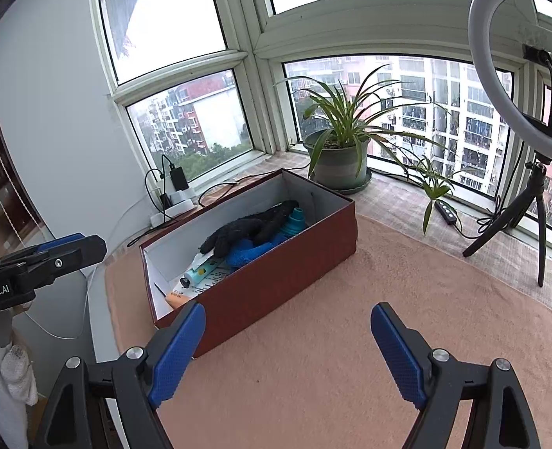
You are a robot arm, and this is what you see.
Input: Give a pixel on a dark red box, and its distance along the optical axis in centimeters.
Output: 286,272, 31.3 cm
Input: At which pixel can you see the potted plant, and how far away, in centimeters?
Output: 338,162, 48.3 cm
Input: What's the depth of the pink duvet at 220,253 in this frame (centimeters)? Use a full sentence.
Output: I can't answer that: there isn't a pink duvet in the photo.
